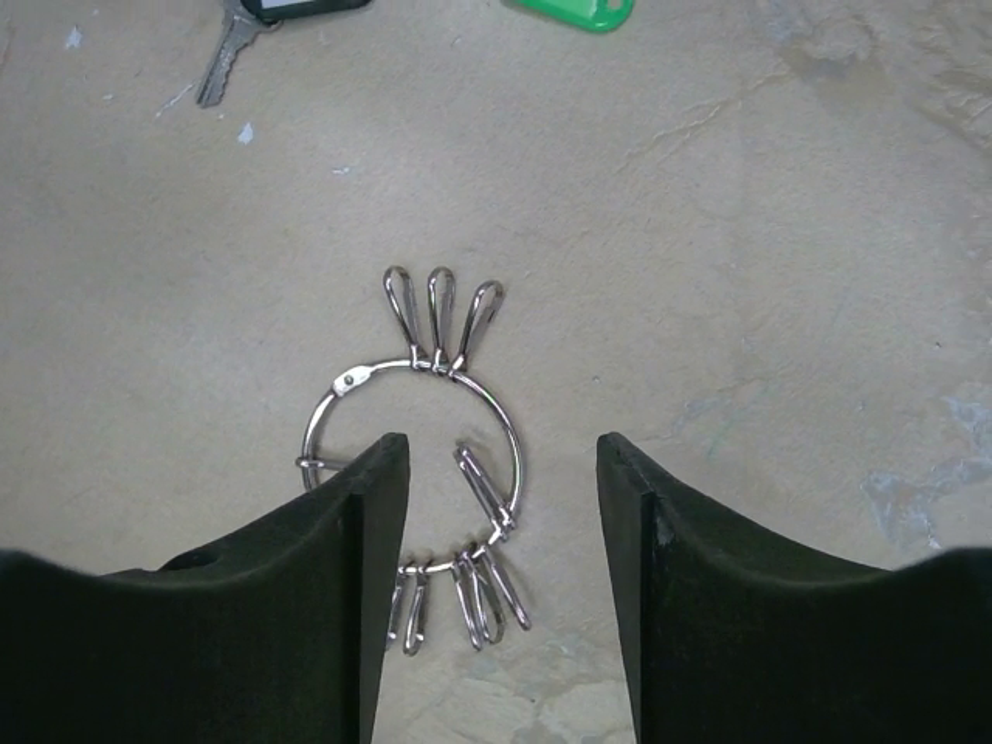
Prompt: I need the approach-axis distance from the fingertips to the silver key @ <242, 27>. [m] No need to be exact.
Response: It's 0.15 m.

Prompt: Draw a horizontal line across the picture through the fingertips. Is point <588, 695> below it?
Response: Yes.

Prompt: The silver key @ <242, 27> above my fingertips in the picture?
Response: Yes.

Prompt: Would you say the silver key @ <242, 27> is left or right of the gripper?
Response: Left, that's it.

